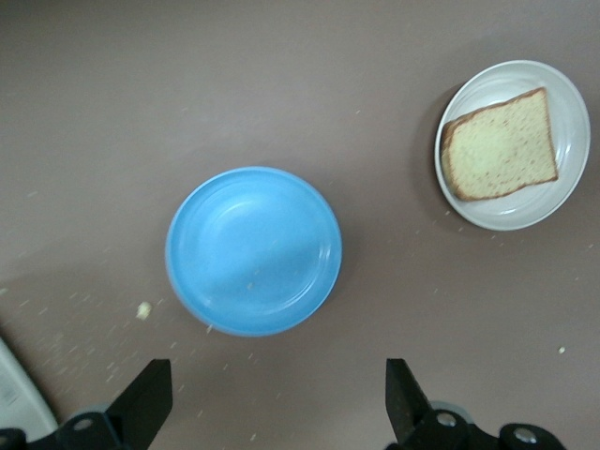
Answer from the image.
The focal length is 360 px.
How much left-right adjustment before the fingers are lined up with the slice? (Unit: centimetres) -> right 24.3 cm
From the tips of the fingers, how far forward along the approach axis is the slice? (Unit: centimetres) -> 28.2 cm
